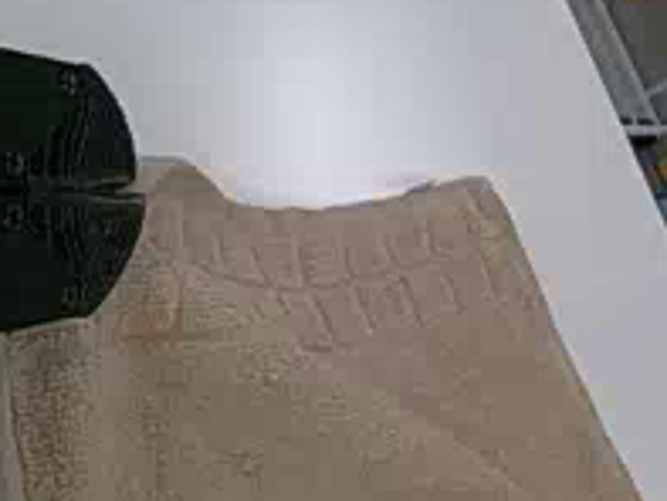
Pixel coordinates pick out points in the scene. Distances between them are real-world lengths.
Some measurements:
**how far the spot at pixel x=597, y=123 from the spot at pixel x=556, y=143**
5.8 cm

**If you measured from the camera, would the spot at pixel x=556, y=143 or the spot at pixel x=614, y=11 be closer?**
the spot at pixel x=556, y=143

**What is the depth value of the spot at pixel x=597, y=123?**
52.9 cm

**Along the viewing direction, how far away is the spot at pixel x=445, y=69?**
46.1 cm

**how far the spot at pixel x=445, y=69 from the spot at pixel x=631, y=59**
192.4 cm

**Distance between the spot at pixel x=614, y=11 and the spot at pixel x=519, y=390 please**
210.3 cm

**Depth estimate for the spot at pixel x=519, y=390, please.**
37.9 cm

